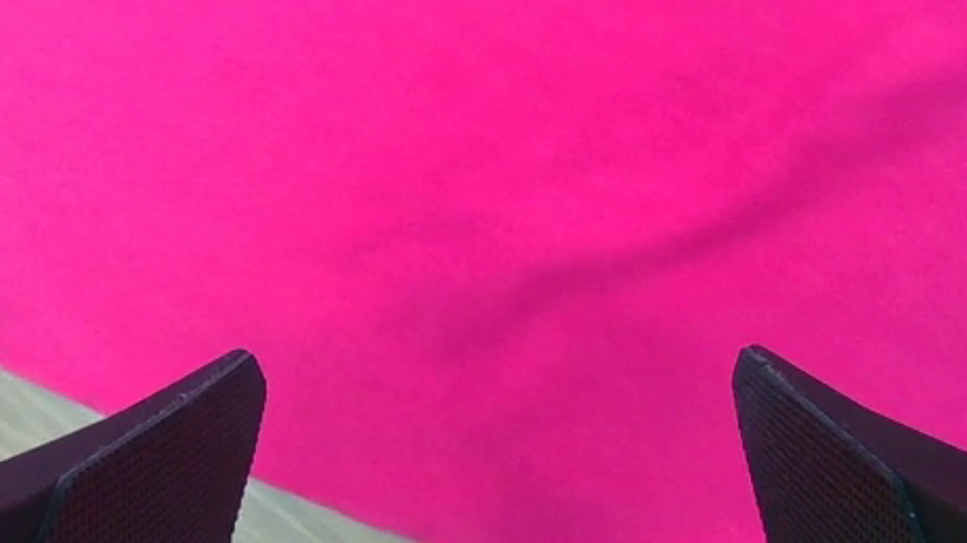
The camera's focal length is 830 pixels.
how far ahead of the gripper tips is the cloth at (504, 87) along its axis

140 mm

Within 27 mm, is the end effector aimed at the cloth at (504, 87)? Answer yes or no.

no

